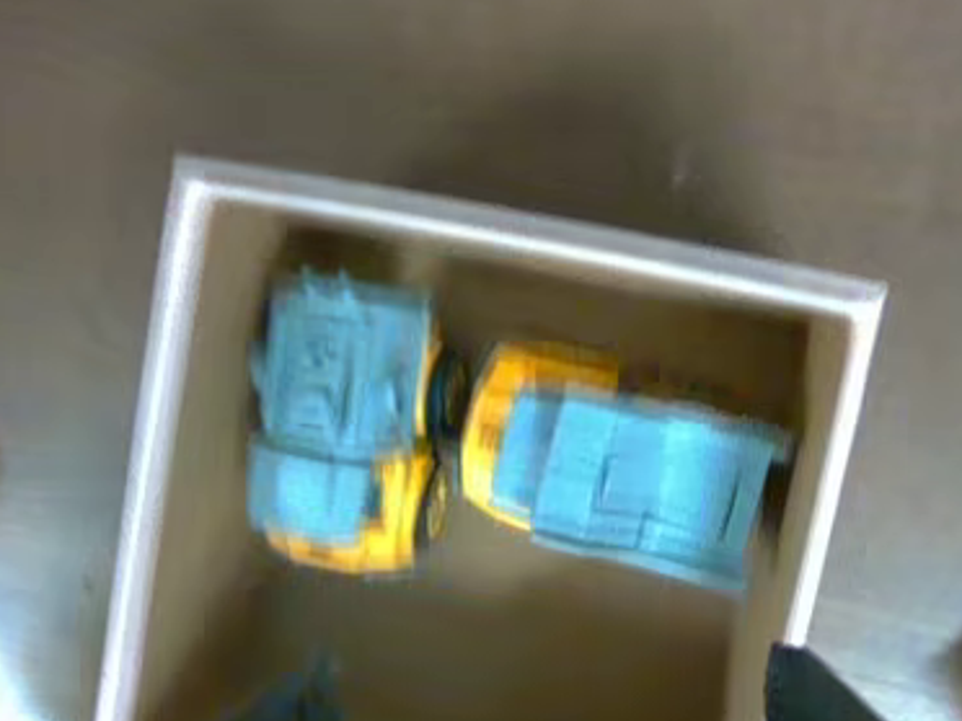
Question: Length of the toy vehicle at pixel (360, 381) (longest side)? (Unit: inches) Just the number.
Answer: 3.8

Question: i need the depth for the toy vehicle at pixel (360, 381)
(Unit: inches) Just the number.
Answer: 10.2

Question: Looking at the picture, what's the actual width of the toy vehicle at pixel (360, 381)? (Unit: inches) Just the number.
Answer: 2.3

